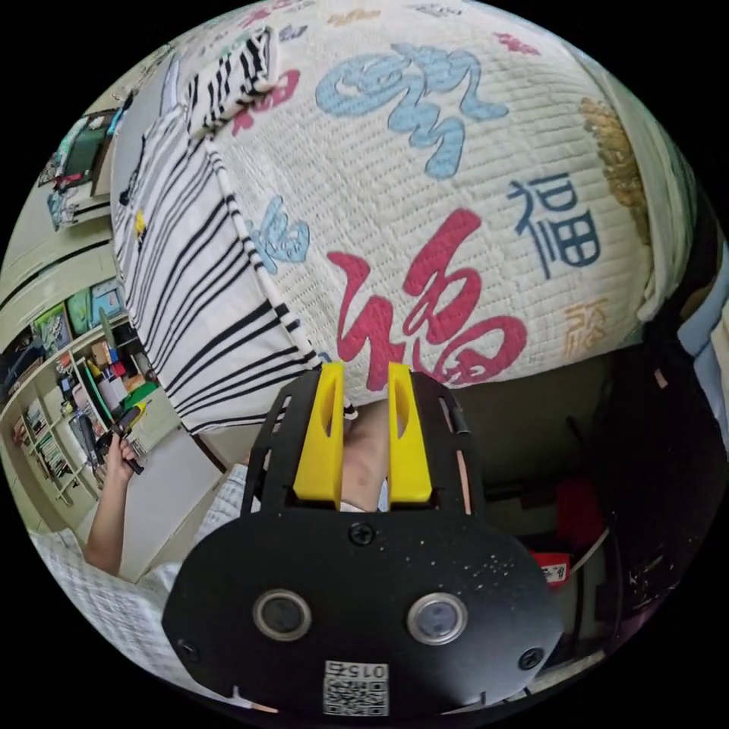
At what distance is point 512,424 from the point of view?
27.56 inches

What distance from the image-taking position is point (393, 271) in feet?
0.543

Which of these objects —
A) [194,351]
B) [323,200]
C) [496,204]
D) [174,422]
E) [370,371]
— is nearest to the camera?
[496,204]

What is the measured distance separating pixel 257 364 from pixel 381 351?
0.167 metres

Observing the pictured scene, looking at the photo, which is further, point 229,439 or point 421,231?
point 229,439

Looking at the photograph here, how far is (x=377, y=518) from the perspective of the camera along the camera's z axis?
0.157ft

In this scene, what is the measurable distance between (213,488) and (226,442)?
0.957 m

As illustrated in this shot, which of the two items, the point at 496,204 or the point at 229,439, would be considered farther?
the point at 229,439

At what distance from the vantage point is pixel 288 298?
0.681 ft

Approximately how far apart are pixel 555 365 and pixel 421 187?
20.1 cm

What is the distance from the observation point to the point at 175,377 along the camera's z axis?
0.381 metres

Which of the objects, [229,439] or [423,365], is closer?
[423,365]

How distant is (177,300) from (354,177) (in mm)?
319

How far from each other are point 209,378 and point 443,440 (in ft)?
1.249

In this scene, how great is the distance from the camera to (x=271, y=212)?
0.164 meters

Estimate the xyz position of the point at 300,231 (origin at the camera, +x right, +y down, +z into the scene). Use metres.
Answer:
(-0.058, -0.126, 0.170)

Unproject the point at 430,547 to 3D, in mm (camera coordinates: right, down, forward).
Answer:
(17, 44, 41)

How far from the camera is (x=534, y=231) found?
10.9cm

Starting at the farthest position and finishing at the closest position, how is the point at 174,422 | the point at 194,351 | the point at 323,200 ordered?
1. the point at 174,422
2. the point at 194,351
3. the point at 323,200

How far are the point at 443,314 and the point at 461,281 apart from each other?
0.100ft

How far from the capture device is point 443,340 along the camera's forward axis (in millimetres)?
178

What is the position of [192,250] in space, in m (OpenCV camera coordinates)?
(-0.231, -0.161, 0.208)

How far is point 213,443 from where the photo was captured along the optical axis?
6.196 feet
